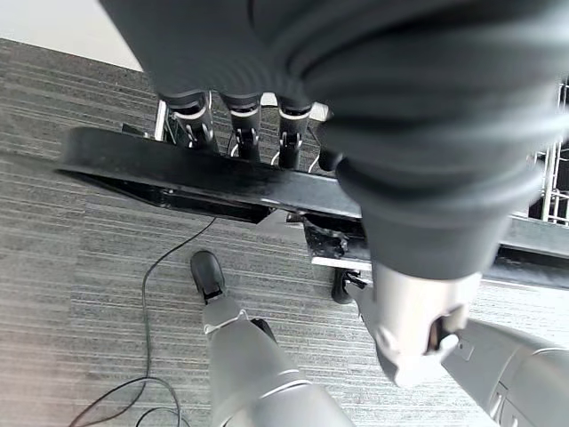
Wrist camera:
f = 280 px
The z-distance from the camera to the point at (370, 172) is 6.3 centimeters.
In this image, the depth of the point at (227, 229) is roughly 70.4 centimeters.
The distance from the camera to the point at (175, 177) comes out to 11.5 centimeters.
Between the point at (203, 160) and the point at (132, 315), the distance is 67.6 centimeters.
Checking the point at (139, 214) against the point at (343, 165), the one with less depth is the point at (343, 165).
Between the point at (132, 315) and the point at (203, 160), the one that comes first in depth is the point at (203, 160).
